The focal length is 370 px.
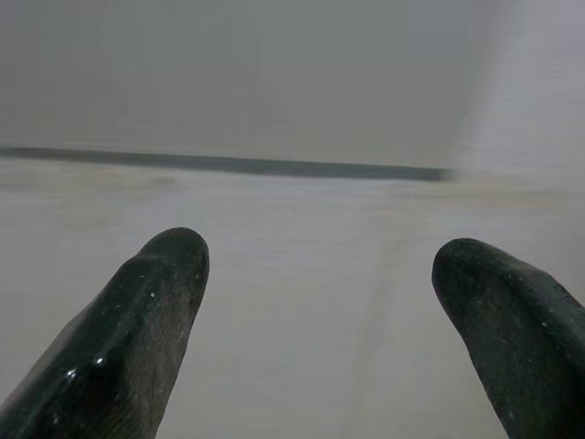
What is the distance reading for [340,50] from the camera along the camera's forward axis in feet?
0.683

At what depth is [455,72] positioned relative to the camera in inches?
9.02

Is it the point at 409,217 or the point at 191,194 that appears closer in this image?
the point at 191,194

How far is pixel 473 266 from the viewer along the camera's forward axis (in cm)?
8.3

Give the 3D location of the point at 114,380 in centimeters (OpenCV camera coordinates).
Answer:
(-2.7, 2.4, 5.5)

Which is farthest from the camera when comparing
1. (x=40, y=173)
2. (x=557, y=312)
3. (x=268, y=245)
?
(x=268, y=245)

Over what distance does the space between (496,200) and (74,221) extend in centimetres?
30.0

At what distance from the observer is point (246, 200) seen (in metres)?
0.243

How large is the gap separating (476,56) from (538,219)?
0.158 metres

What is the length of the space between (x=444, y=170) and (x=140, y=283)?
242 millimetres

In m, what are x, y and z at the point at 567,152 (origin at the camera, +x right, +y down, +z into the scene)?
(0.207, -0.051, 0.281)

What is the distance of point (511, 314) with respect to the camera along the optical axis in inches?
2.71

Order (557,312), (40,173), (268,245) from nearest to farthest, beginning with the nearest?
1. (557,312)
2. (40,173)
3. (268,245)

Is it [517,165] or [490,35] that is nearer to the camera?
[490,35]

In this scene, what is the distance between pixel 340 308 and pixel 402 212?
9.6 centimetres

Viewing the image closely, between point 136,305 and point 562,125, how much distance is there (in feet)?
1.027

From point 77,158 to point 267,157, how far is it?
0.358ft

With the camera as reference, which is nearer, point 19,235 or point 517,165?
point 19,235

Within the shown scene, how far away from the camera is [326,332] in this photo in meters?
0.318

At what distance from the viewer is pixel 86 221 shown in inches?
8.94

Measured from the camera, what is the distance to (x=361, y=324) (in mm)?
322

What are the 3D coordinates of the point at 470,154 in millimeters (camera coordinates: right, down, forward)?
(123, -46, 261)

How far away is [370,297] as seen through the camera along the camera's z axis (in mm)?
309
